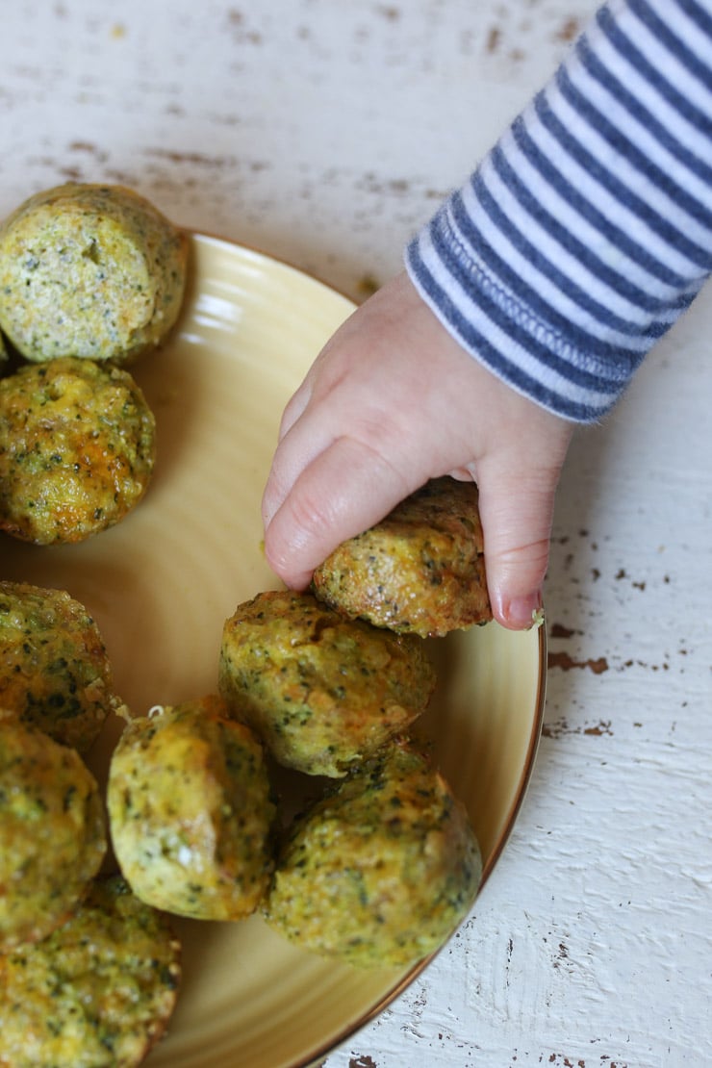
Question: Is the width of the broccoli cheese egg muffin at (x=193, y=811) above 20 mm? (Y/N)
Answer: Y

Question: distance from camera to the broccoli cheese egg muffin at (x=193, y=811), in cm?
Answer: 28.6 cm

